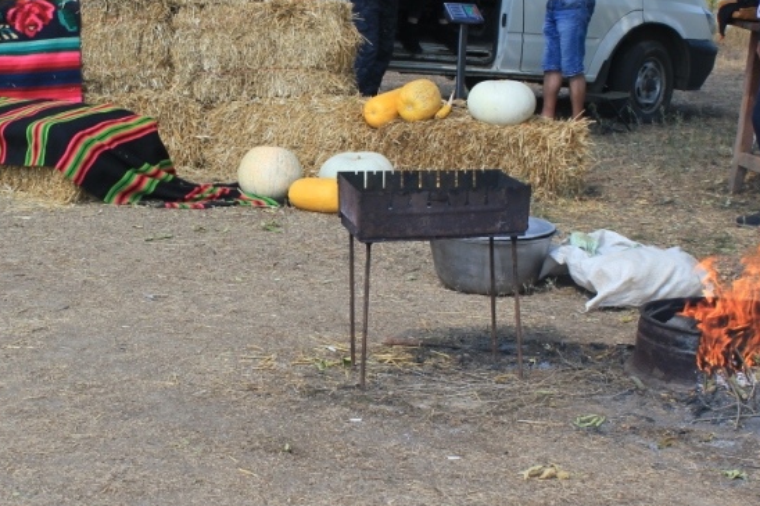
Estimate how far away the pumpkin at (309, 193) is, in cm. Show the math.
Endpoints: (287, 195), (338, 195)
Actual size ≈ 32.5 cm
Size in pixels = 338 - 287 = 51 px
Focal length ≈ 1360 px
Distance = focal length * actual size / size in pixels = 1360 * 32.5 / 51 = 866.7 cm
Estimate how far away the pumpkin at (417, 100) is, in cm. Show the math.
Endpoints: (396, 101), (442, 101)
Actual size ≈ 32.2 cm
Size in pixels = 442 - 396 = 46 px
Distance = focal length * actual size / size in pixels = 1360 * 32.2 / 46 = 952.0 cm
